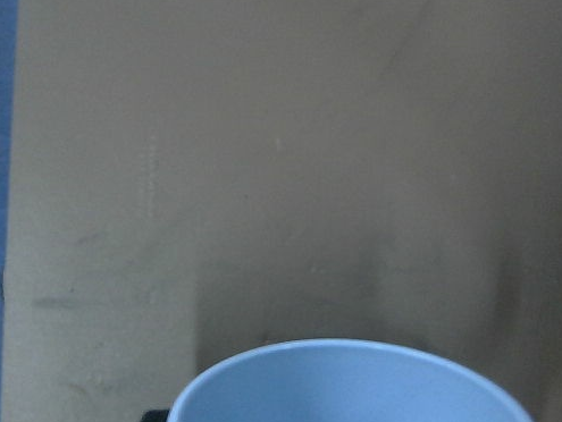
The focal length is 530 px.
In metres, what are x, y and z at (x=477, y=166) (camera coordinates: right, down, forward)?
(0.057, -0.013, 0.153)

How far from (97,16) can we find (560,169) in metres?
0.139

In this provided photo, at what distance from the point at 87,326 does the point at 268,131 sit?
0.077 m

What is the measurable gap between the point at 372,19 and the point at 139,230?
89 mm

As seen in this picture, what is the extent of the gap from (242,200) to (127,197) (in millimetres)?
33

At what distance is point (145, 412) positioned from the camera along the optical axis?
0.141 m

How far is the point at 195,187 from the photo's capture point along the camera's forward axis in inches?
5.97

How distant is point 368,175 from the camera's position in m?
0.153

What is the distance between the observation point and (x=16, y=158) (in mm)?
150

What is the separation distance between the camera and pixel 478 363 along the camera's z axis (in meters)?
0.157

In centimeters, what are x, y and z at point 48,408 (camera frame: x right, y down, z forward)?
(-6.9, 5.9, 15.5)

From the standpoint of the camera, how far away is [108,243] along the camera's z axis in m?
0.152

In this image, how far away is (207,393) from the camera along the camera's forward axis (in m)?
0.128

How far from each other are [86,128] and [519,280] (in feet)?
0.437

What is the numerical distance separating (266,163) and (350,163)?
2.4 cm

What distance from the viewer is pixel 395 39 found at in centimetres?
15.0

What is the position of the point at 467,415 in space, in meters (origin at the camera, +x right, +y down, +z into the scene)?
(0.047, 0.051, 0.130)

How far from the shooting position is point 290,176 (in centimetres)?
15.2
